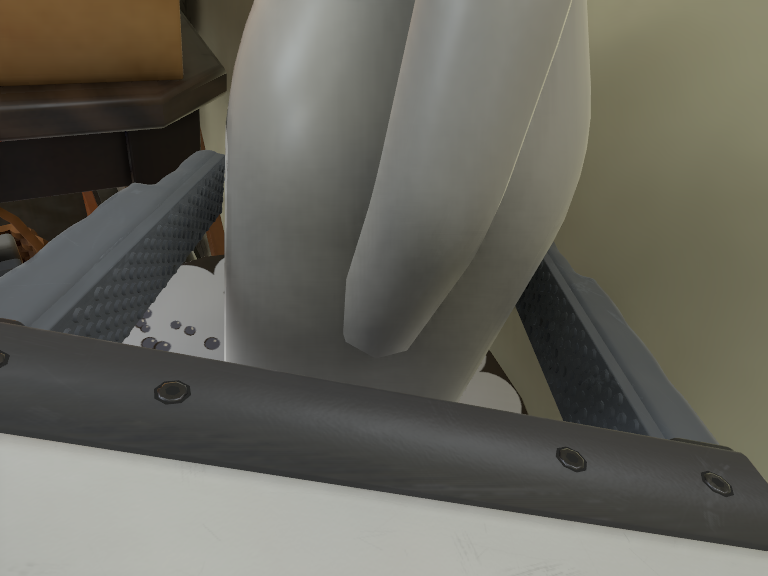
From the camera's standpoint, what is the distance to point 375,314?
0.338 feet

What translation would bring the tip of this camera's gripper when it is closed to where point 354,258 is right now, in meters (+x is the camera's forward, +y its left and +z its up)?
(-0.106, 0.000, -0.023)

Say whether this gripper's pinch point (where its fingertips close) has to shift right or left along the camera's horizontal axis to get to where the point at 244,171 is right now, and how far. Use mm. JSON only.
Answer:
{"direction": "left", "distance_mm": 23}

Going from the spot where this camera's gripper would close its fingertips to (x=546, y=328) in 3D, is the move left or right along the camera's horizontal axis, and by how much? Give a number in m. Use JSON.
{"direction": "right", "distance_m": 0.056}

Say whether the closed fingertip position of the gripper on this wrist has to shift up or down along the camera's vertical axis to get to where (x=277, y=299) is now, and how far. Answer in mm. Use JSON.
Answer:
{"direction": "down", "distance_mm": 32}

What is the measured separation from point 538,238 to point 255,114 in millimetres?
63

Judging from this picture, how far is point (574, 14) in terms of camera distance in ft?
0.321

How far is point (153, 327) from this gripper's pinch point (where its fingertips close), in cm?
14.8

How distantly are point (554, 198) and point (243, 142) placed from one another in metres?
0.064

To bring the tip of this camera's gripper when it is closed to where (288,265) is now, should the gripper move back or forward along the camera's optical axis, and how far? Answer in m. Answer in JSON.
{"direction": "back", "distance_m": 0.096}

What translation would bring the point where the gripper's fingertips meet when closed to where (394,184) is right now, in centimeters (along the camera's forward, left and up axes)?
(-13.0, -0.7, -1.4)

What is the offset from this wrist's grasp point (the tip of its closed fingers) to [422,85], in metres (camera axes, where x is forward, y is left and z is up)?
(-0.138, -0.010, -0.002)

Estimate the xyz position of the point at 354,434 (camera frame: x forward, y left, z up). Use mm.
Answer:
(71, 4, -20)

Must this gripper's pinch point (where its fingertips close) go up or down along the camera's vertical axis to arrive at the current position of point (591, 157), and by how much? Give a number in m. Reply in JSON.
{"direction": "up", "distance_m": 0.046}

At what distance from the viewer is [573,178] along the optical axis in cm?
10.8

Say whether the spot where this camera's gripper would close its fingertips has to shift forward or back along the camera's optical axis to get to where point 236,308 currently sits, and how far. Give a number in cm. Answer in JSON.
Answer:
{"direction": "back", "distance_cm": 7.0}

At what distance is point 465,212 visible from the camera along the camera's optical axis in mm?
75

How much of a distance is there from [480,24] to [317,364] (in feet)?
0.298

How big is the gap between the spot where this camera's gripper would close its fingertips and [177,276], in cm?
15.6

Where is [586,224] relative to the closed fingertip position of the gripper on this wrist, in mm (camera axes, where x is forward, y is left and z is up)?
(105, -128, 9)
